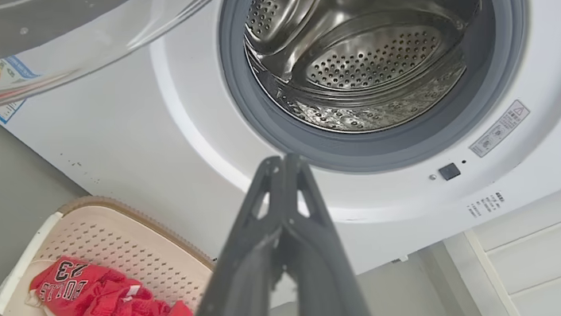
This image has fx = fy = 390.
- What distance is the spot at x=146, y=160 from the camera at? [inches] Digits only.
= 22.1
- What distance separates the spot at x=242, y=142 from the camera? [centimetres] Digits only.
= 54.3
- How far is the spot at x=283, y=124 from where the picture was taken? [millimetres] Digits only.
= 535
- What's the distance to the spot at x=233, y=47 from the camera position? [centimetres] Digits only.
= 46.8
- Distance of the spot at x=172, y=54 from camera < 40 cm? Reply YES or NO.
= NO
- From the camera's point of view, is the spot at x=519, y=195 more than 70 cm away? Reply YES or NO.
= NO
